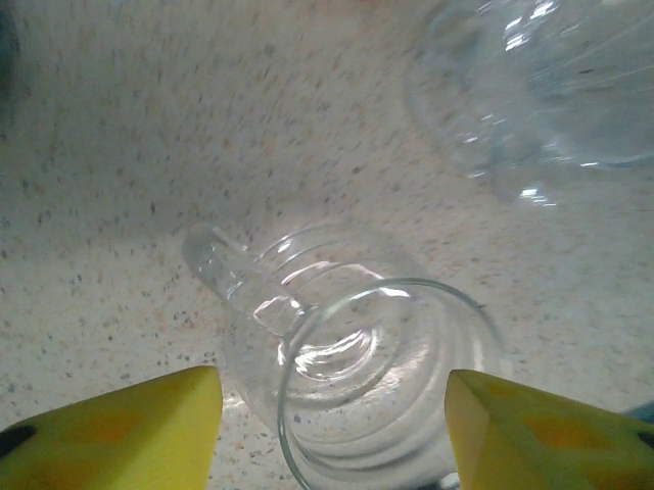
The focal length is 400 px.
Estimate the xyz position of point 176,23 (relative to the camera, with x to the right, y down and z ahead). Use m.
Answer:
(-0.072, -0.105, 0.188)

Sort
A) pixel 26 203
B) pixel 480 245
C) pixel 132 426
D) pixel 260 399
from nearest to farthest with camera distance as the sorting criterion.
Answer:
pixel 132 426, pixel 26 203, pixel 260 399, pixel 480 245

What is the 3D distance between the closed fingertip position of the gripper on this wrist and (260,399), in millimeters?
128

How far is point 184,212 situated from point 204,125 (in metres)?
0.044

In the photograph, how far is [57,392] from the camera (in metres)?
0.184

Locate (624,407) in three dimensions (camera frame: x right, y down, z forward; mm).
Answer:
(202, 111, 267)

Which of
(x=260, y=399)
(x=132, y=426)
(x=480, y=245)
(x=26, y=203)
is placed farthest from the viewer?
(x=480, y=245)

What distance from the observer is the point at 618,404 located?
26.5 centimetres

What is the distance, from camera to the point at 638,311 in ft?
0.869

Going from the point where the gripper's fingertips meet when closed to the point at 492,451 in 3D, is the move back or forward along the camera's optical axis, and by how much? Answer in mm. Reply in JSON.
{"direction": "back", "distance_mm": 25}

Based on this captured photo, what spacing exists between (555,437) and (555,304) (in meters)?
0.208

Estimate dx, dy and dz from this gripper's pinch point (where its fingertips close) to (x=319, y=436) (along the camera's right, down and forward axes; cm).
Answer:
(-0.5, 7.1, 12.3)

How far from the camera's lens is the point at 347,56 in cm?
20.8

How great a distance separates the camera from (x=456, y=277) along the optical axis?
0.757 ft

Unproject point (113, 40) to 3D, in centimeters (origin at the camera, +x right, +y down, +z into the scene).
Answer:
(-9.8, -9.4, 18.2)

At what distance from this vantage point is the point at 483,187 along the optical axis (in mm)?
232

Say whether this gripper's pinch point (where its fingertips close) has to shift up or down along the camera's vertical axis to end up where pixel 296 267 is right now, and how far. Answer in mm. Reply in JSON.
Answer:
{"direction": "up", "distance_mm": 22}

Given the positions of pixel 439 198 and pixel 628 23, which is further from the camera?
pixel 628 23

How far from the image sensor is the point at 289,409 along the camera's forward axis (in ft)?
0.693

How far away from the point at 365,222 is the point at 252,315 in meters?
0.077

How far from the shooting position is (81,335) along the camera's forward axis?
185 millimetres

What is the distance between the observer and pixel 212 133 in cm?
19.4

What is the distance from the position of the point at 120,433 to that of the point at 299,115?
0.554 ft

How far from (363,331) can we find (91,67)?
0.185m

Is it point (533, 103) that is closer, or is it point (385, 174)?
point (385, 174)

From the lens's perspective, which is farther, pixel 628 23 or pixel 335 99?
pixel 628 23

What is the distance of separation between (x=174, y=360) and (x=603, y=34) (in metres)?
0.316
